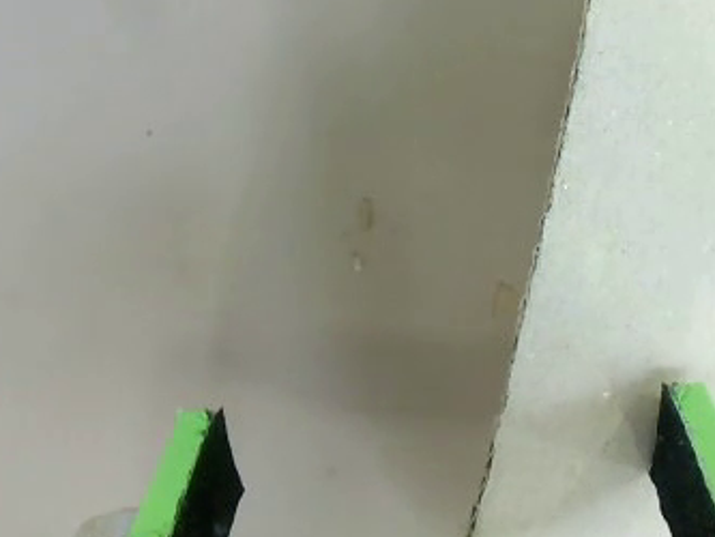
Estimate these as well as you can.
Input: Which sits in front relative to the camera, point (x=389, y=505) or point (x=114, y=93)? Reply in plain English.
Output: Pretty sure it's point (x=114, y=93).
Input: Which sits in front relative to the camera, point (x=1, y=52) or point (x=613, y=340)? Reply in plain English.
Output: Pretty sure it's point (x=613, y=340).
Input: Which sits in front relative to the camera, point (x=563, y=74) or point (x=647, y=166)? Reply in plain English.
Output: Pretty sure it's point (x=647, y=166).
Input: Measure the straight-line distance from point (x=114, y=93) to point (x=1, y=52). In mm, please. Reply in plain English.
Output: It's about 40 millimeters.
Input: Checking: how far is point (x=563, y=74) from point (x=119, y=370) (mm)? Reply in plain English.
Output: Close to 178 millimeters.
